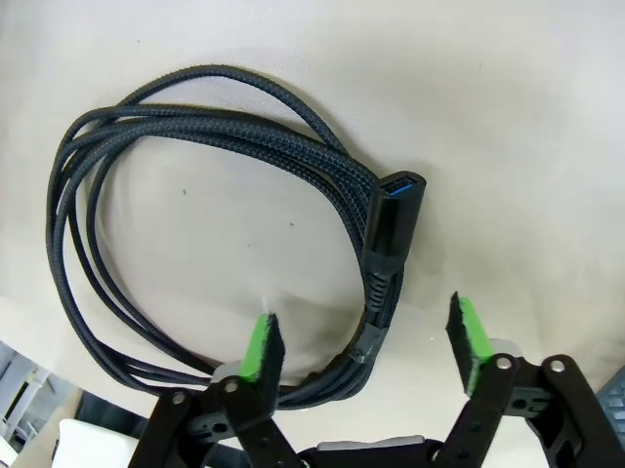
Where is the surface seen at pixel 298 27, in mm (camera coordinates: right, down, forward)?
(-5, -71, 103)

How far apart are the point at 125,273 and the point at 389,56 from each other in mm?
156

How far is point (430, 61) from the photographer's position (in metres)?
0.105

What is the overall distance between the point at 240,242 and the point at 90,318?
125 mm

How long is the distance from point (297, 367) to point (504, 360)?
119 mm

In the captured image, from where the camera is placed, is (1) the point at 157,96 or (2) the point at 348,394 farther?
(2) the point at 348,394

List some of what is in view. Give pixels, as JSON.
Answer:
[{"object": "coiled cable", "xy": [195, 127]}]

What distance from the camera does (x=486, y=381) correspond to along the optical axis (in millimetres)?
87

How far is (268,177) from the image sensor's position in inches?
5.20

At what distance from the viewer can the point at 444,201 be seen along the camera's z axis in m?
0.131

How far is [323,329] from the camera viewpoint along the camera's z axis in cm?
17.0

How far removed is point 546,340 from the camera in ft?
0.543

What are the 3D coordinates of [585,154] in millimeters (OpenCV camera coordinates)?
(113, -35, 113)

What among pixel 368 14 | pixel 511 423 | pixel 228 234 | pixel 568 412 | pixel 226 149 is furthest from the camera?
pixel 511 423

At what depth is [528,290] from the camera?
0.149m

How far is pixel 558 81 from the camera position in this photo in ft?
0.330

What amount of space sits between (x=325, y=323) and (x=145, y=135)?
11.6cm

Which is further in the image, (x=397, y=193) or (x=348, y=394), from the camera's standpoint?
(x=348, y=394)
